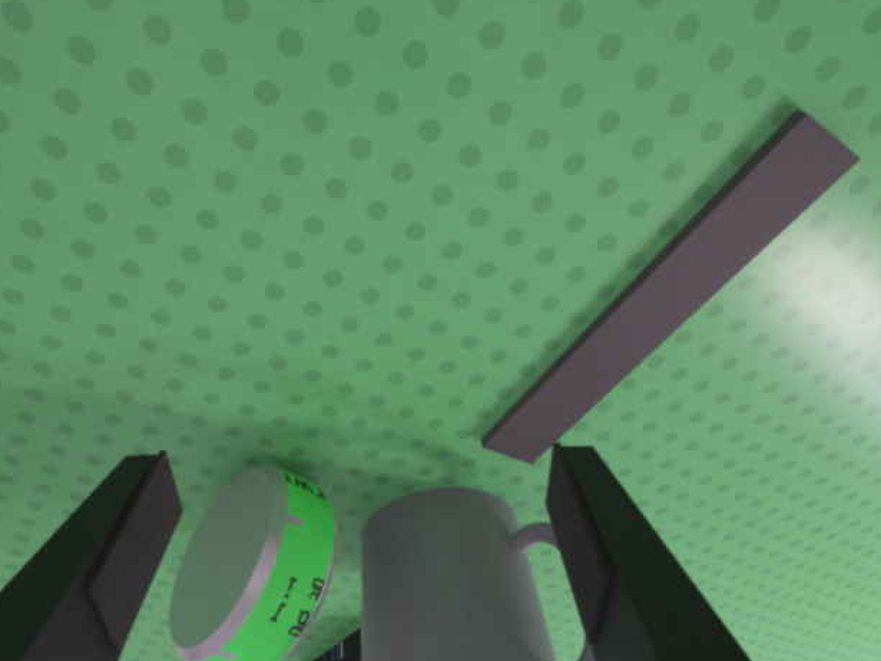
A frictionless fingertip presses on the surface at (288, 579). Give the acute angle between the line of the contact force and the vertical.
56 deg
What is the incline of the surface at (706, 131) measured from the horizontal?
0 deg
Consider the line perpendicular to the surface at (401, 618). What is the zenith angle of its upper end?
89 deg
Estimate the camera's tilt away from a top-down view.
40 deg
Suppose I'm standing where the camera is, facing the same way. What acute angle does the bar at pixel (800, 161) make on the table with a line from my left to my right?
57 deg
